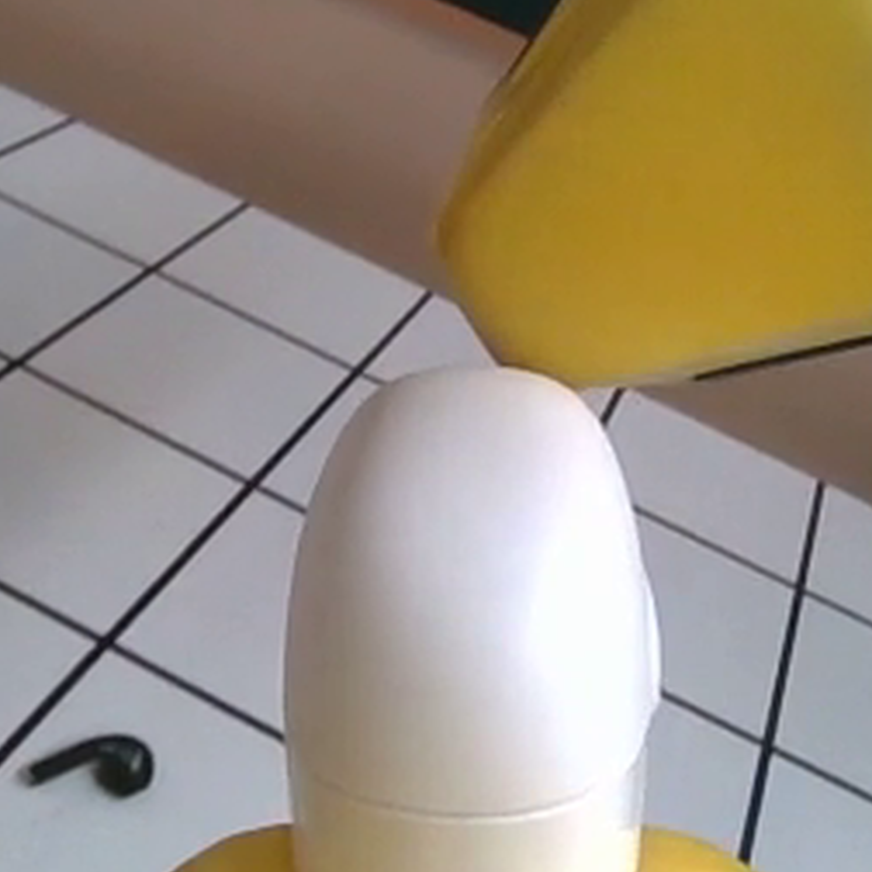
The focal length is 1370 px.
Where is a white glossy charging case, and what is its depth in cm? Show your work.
Pixel: (465, 634)
Endpoints: (288, 756), (641, 756)
Size in the image = 641 - 288 = 353 px
True size: about 1.9 cm
Depth = focal length * true size / size in the image = 1370 * 1.9 / 353 = 7.4 cm
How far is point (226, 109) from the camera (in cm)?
71.5
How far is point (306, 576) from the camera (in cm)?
7.6
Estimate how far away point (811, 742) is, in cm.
47.2
